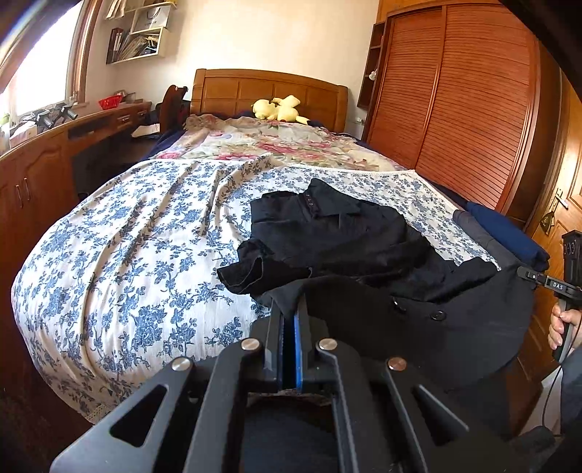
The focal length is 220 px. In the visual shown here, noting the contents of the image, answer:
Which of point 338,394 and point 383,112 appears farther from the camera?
point 383,112

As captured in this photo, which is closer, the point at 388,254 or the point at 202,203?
the point at 388,254

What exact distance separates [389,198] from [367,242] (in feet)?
1.41

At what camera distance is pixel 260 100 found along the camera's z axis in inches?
62.82

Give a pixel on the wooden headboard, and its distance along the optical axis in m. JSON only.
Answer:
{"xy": [236, 90], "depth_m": 1.614}

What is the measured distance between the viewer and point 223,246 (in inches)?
16.51

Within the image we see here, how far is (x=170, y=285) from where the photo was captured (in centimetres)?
29.8

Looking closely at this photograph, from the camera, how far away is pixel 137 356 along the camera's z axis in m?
0.21

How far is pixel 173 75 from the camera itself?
1.43 metres

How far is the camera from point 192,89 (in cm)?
152.4

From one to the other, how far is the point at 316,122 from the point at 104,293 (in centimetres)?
193.4

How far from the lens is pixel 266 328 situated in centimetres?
9.0

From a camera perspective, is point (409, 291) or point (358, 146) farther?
point (358, 146)

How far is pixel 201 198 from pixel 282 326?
53.4cm

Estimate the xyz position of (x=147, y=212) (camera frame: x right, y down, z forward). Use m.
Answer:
(-0.337, -0.071, 0.455)

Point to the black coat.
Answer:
[418, 320]

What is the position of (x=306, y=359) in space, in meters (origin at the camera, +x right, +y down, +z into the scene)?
(0.006, 0.040, 0.069)

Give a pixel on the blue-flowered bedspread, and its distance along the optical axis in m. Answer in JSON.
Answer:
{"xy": [127, 254], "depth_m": 0.324}

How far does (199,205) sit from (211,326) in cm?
36.2

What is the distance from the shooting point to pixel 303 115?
1838 mm
